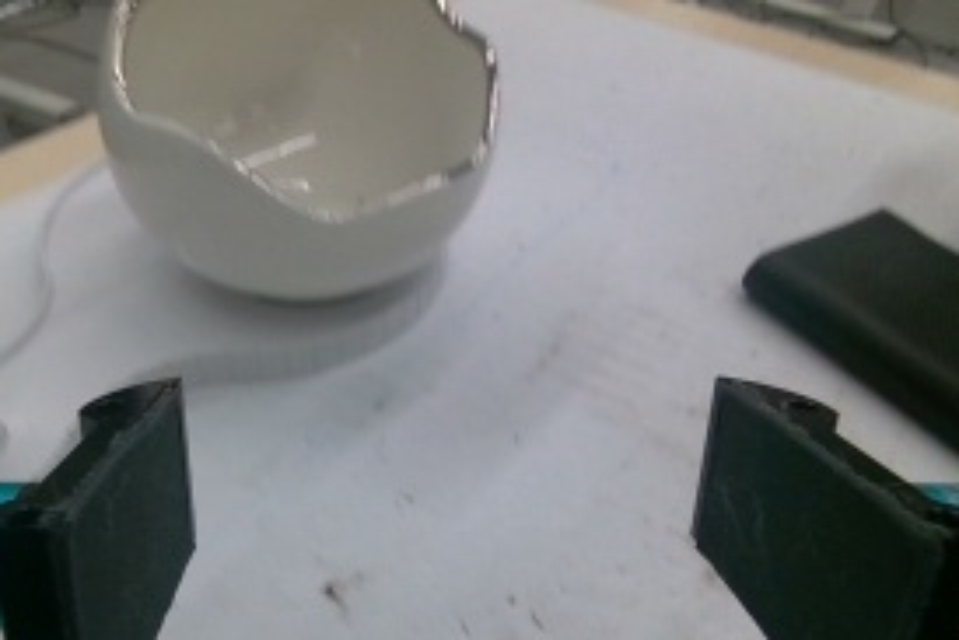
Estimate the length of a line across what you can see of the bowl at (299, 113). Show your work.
Physical span ≈ 12.3 cm
Opposite edges: (106, 150), (491, 150)
Span in pixels = 491 − 106 = 385 px
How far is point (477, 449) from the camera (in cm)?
25.8
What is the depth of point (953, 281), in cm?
30.7
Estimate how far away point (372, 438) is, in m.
0.26
